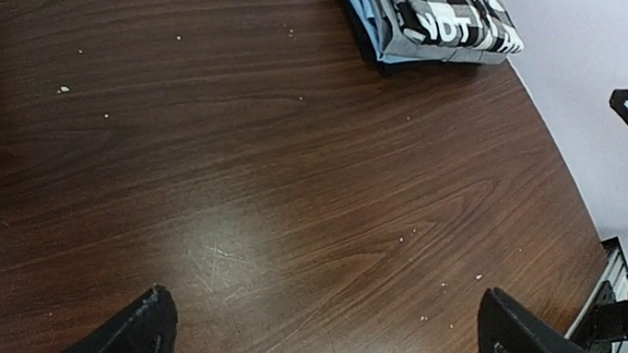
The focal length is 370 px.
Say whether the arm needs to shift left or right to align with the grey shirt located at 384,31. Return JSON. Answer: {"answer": "right"}
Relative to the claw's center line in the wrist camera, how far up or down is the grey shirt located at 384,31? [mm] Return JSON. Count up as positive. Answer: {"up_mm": 7}
